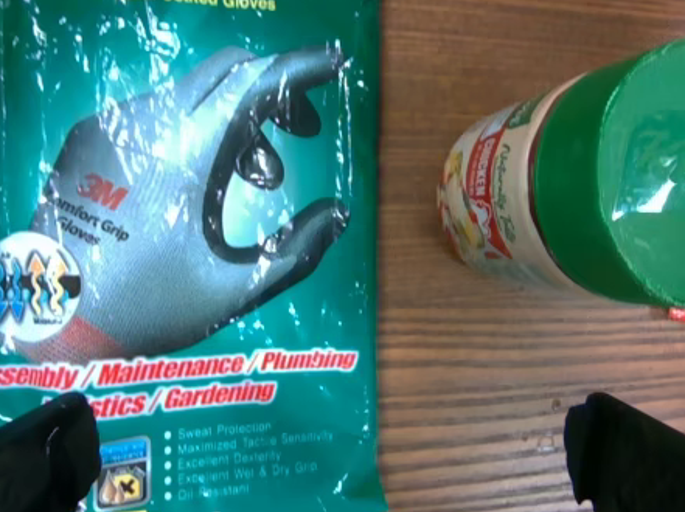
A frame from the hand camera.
fingertip proximity winner the packet located at (x=163, y=83) vs the green-lidded jar located at (x=626, y=185):
green-lidded jar
